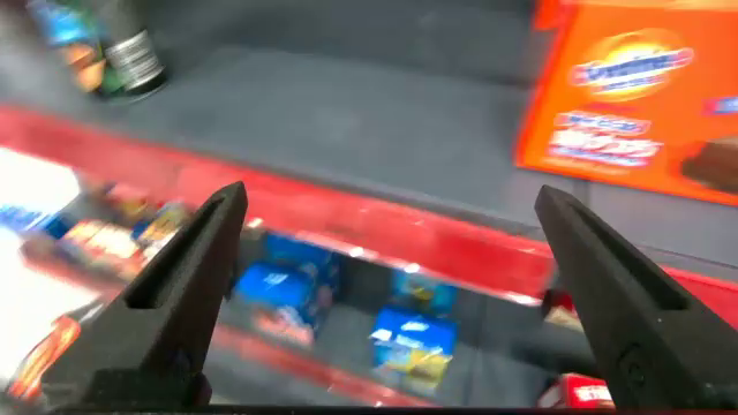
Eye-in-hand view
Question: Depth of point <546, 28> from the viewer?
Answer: 362mm

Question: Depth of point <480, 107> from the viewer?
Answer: 287mm

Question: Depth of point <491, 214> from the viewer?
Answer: 220mm

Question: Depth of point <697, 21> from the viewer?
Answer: 159mm

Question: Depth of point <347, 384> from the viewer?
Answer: 576mm

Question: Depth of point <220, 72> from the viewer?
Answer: 333mm

